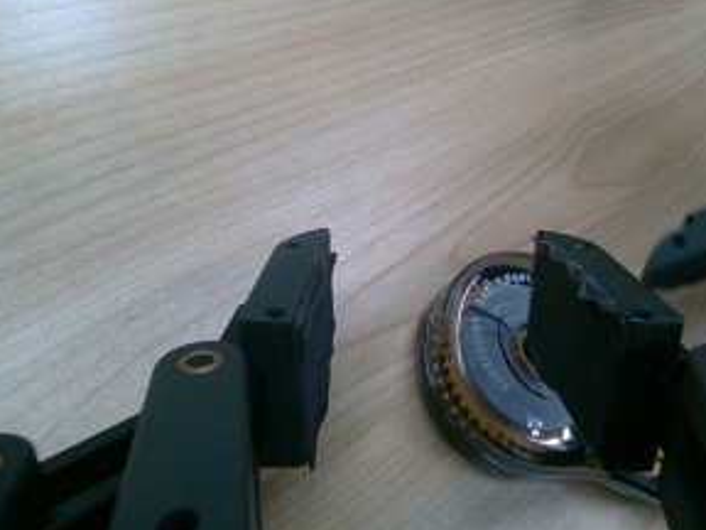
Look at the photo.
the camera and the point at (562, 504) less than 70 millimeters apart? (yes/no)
No.
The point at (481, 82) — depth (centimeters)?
About 17 centimeters.
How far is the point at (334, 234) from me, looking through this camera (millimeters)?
About 131 millimeters.
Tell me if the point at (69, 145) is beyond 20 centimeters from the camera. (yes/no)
No.
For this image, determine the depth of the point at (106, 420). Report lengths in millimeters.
About 99 millimeters.
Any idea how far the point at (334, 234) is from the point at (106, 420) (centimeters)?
About 6 centimeters.
